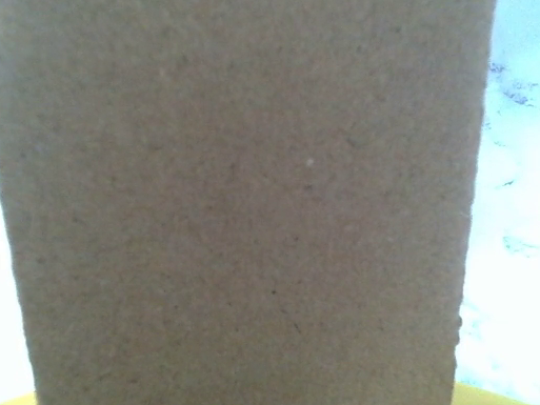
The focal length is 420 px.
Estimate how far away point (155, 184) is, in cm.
4.8
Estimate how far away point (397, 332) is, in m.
0.057
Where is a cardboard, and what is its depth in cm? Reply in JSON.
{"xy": [237, 147], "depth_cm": 4.8}
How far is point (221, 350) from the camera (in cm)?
5.4
